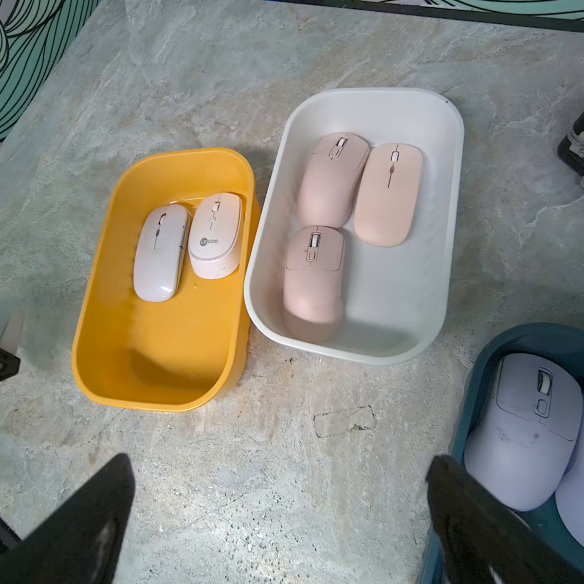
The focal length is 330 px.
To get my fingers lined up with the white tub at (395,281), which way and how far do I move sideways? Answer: 12.0 cm right
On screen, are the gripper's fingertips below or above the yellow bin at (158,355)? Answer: below
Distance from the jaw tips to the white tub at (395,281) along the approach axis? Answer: around 23.5 cm
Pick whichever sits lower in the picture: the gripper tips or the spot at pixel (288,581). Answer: the spot at pixel (288,581)
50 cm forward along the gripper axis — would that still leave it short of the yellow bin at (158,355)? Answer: no
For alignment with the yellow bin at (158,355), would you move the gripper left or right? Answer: left
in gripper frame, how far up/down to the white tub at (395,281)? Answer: 5.1 cm down
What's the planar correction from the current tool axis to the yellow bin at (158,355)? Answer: 12.7 cm left; 13.3 cm down
